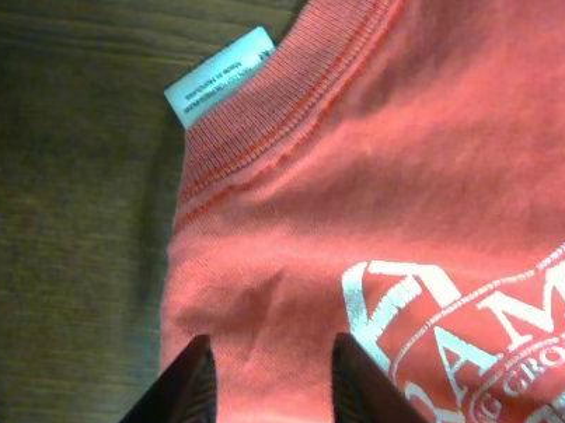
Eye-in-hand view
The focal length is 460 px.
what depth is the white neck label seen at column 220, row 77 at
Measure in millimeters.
About 129 mm from the camera.
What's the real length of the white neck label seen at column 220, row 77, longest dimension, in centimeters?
Roughly 3.4 cm at its longest.
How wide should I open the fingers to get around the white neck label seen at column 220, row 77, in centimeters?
1.1 cm, roughly.
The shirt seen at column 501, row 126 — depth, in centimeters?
Estimated at 12.5 cm.
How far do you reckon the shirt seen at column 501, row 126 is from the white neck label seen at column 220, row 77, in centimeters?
About 7.9 cm apart.
